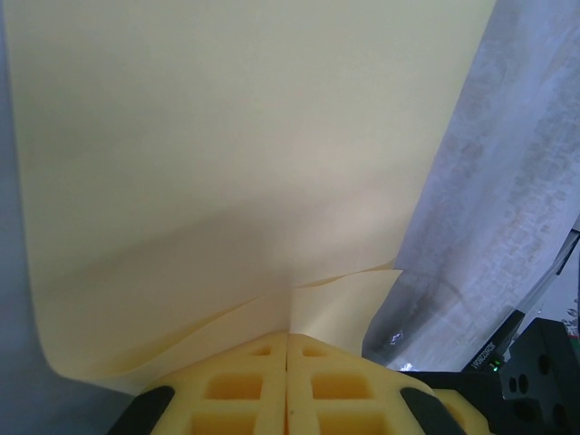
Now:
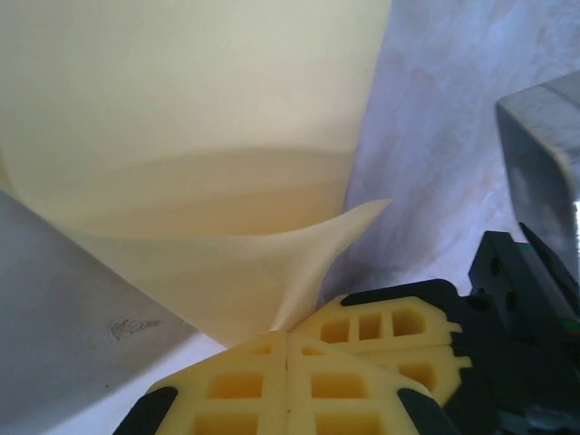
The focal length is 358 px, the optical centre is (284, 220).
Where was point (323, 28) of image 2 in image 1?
[386, 138]
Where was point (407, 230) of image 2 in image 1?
[438, 283]
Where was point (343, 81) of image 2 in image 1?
[399, 177]
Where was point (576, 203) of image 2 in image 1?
out of view
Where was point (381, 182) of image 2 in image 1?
[420, 251]
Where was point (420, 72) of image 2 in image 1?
[470, 146]
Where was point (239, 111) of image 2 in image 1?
[300, 235]
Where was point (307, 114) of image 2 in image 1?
[362, 217]
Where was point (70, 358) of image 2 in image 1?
out of view
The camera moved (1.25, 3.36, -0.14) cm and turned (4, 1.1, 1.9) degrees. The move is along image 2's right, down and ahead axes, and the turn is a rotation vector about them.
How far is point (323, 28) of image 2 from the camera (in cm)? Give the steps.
Same point in image 1: (386, 138)
Lens distortion: small
Without the rotation = (386, 138) rotated by (-4, -1.1, -1.9) degrees = (375, 161)
Disparity in y = 161 - 28 = 133 px
Pixels from centre = 161 - 220 = -59 px
Depth = (focal length * move down - pixels from centre * move ahead) / disparity = (358 * 3.36 - (-59) * (-0.14)) / 133 = (1202.88 - 8.26) / 133 = 1194.62 / 133 = 9.0 cm
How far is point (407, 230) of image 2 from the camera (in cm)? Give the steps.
Same point in image 1: (438, 283)
Lens distortion: small
Without the rotation = (438, 283) rotated by (-4, -1.1, -1.9) degrees = (434, 303)
Disparity in y = 303 - 230 = 73 px
Pixels from centre = 303 - 220 = 83 px
Depth = (focal length * move down - pixels from centre * move ahead) / disparity = (358 * 3.36 - 83 * (-0.14)) / 73 = (1202.88 - (-11.62)) / 73 = 1214.5 / 73 = 16.6 cm
